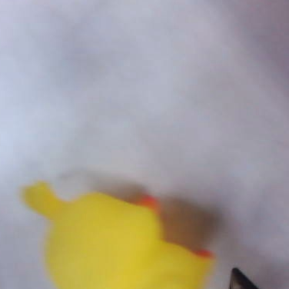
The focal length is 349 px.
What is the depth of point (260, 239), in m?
0.12
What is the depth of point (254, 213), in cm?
12.1
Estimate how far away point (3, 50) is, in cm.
15.2
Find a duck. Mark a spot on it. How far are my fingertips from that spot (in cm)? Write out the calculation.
Where the fingertips would meet: pixel (95, 275), depth ≈ 9.6 cm
Duck: pixel (115, 259), depth ≈ 9.8 cm
Forward = object depth - fingertip depth = 9.8 - 9.6 = 0.2 cm
Right of the fingertips ≈ 0.5 cm
Down from the fingertips ≈ -0.3 cm
Straight-line distance = sqrt(forward^2 + right^2 + down^2) = sqrt(0.2^2 + 0.5^2 + (-0.3)^2) = 0.6 cm
